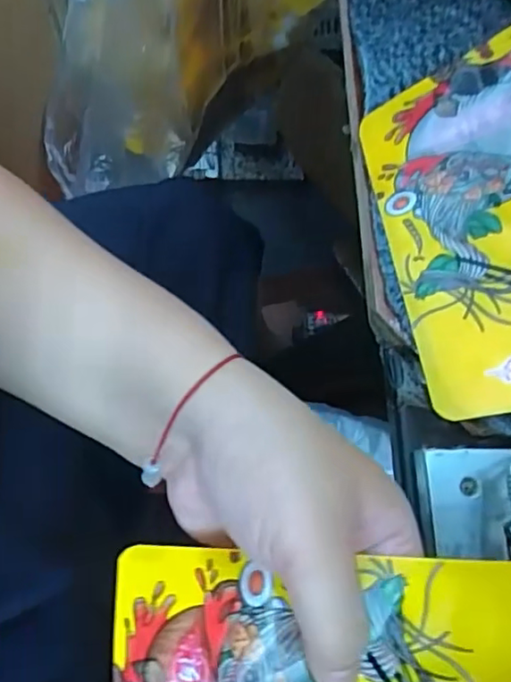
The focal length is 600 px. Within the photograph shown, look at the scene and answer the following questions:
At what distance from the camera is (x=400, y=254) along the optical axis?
12.99 inches

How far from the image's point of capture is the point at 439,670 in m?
0.228

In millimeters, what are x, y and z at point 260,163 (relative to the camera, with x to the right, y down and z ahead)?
(4, -321, 1099)

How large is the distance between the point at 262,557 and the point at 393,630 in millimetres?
61

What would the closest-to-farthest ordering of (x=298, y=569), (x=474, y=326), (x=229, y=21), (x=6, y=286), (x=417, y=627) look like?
(x=298, y=569) < (x=417, y=627) < (x=6, y=286) < (x=474, y=326) < (x=229, y=21)

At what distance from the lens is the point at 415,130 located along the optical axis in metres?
0.331

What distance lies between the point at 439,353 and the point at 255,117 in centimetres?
85.2

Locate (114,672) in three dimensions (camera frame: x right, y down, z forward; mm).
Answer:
(-56, 130, 232)

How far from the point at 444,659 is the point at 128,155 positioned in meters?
0.655

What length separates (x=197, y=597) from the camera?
9.17 inches

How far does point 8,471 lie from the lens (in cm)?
33.4

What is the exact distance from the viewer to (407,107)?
334mm

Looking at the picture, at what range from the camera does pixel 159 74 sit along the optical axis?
665 mm

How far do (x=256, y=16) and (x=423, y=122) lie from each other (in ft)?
1.690

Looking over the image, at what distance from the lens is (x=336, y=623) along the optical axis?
0.207 meters

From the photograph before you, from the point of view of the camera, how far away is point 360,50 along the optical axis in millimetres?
366

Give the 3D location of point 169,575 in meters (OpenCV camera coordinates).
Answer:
(-0.035, 0.093, 0.237)

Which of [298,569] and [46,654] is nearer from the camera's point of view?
[298,569]

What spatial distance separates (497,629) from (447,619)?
1.8cm

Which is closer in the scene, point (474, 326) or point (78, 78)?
point (474, 326)

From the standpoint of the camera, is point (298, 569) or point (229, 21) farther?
point (229, 21)

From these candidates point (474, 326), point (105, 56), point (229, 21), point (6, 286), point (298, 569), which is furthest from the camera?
point (229, 21)

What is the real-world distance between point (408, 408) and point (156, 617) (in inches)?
6.56
